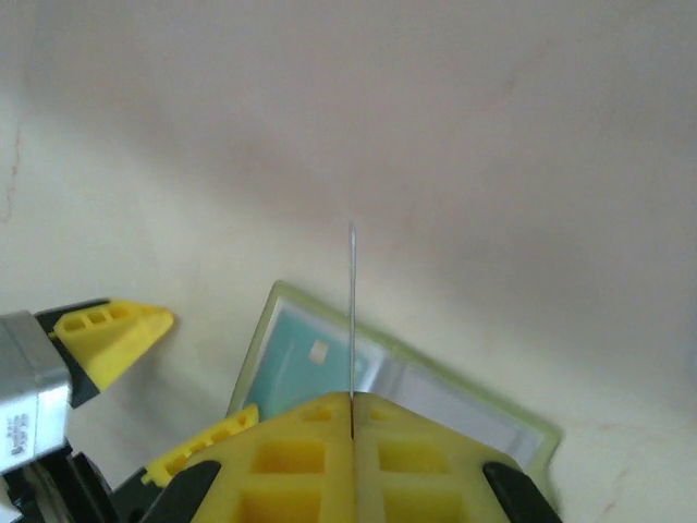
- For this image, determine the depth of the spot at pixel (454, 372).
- about 20.7cm
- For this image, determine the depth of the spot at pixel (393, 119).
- about 21.5cm
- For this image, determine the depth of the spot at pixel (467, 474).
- about 6.1cm
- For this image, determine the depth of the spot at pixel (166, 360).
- about 28.6cm
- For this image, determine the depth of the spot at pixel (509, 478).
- about 6.0cm
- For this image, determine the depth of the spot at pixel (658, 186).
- about 17.0cm
